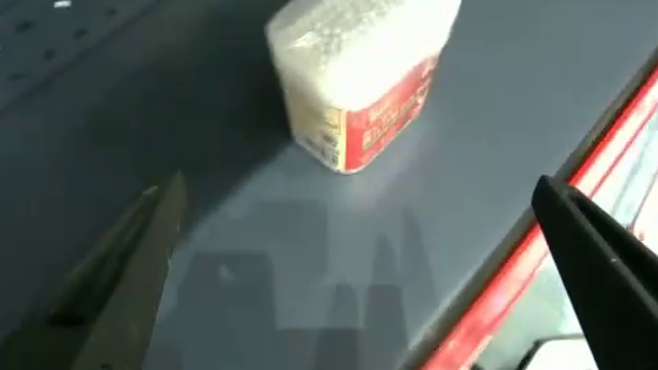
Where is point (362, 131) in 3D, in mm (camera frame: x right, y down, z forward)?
(16, -24, 212)

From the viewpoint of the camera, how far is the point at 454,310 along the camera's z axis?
8.77 inches

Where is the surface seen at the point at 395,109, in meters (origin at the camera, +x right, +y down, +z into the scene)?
(0.033, -0.036, 0.223)

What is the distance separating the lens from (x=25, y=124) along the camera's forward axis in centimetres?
28.7

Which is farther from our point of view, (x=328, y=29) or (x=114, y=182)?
(x=114, y=182)

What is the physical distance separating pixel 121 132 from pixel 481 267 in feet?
0.746

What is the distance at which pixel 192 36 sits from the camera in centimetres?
31.3

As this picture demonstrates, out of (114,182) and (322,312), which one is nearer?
(322,312)

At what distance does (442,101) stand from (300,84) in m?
0.104

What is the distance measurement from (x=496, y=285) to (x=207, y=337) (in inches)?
5.80

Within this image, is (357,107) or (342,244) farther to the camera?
(342,244)

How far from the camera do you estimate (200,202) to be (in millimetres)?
256

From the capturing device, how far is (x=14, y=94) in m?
0.277

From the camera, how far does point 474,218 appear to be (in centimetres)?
23.8

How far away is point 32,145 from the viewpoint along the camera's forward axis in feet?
0.928

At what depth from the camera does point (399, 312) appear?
219 millimetres

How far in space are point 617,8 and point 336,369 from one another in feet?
0.900

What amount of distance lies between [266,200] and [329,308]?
0.071 m

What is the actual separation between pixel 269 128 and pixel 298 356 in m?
0.135

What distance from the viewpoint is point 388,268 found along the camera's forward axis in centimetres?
22.7

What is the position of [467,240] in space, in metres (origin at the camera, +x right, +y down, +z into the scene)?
(0.072, 0.029, 0.234)
